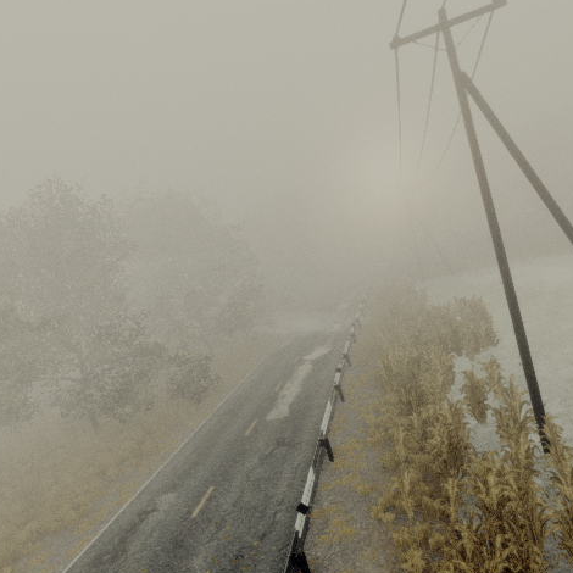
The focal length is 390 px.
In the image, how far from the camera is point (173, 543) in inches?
454

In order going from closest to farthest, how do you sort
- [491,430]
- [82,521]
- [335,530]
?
[335,530] < [491,430] < [82,521]

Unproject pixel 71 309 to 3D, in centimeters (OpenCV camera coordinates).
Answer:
(-1328, 138, 2541)

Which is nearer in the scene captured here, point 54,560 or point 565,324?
point 54,560

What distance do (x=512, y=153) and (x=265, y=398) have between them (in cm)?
1685

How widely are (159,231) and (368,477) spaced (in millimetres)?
28452

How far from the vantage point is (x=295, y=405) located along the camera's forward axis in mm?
19247

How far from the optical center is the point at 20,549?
1460 cm

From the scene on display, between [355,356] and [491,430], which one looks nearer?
[491,430]

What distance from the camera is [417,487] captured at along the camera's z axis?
10.4 meters

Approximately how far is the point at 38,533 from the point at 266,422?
9134 millimetres

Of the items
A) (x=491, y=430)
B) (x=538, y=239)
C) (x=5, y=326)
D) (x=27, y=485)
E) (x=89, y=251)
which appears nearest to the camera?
(x=491, y=430)

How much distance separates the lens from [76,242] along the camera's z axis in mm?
24727

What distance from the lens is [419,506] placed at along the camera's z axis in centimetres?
1008

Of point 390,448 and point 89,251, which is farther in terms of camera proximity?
point 89,251

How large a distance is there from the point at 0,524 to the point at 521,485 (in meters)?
19.1

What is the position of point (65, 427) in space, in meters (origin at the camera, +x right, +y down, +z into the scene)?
(-15.20, 9.74, 28.54)

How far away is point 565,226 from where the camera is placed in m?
9.74

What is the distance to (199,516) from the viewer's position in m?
12.5
